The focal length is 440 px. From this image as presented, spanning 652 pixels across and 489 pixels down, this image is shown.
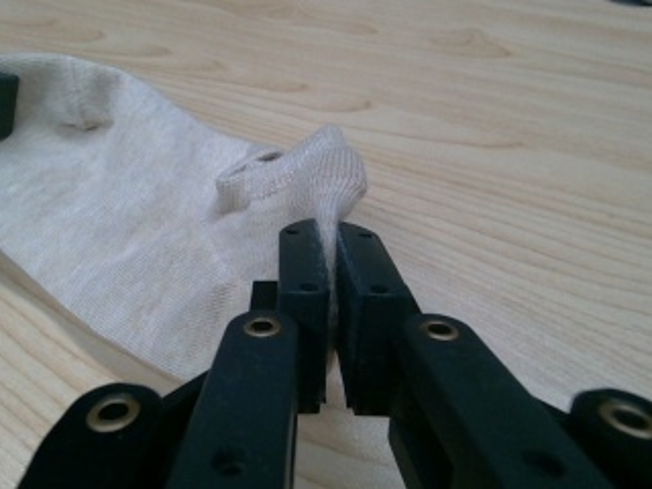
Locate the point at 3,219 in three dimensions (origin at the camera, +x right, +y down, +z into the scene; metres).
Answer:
(-0.113, -0.009, 0.145)

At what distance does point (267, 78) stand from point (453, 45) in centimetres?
9.4

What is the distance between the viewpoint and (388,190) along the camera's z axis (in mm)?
171

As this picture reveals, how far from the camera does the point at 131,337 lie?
113 mm

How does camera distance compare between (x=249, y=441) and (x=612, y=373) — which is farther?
(x=612, y=373)

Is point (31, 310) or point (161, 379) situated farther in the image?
point (31, 310)

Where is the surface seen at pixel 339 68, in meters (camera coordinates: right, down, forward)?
(0.006, -0.086, 0.218)

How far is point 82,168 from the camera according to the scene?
157mm

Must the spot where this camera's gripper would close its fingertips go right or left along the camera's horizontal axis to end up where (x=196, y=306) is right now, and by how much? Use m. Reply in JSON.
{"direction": "left", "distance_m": 0.033}

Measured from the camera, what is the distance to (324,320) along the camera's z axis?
0.08m

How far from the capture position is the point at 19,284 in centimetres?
14.9

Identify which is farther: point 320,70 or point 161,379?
point 320,70

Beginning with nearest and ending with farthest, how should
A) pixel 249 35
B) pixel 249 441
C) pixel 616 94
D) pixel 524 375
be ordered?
1. pixel 249 441
2. pixel 524 375
3. pixel 616 94
4. pixel 249 35

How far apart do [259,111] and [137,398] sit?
0.539ft

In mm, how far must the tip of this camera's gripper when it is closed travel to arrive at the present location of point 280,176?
28

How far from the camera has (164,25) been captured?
0.816 ft

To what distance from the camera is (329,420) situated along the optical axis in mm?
122

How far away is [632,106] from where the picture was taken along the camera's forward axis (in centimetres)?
19.5

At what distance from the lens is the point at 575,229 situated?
15.9 cm

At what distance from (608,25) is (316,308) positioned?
241mm

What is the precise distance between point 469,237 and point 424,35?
129 millimetres

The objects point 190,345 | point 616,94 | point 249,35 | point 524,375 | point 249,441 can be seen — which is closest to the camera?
point 249,441

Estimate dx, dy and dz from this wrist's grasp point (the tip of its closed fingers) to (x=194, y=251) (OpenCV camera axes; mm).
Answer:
(-38, -4, 14)

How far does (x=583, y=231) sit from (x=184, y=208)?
13.5 centimetres

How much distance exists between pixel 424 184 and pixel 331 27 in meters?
0.12

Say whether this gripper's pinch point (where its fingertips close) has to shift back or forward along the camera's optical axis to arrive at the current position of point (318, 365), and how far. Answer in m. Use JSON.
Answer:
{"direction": "back", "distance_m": 0.033}

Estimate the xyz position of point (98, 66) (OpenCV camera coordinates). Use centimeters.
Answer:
(-8.3, -6.5, 15.5)
